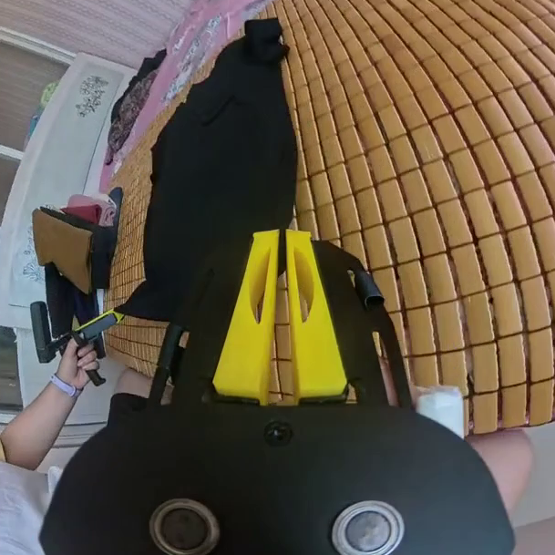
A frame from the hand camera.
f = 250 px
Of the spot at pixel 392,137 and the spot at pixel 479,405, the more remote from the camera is the spot at pixel 392,137.
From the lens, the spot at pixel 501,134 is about 5.7 inches away.
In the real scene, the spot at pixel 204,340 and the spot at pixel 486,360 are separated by 8.4 inches, point to point.
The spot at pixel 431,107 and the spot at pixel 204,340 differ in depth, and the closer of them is the spot at pixel 204,340.
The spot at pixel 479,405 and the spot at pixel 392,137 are 10.4 inches apart.
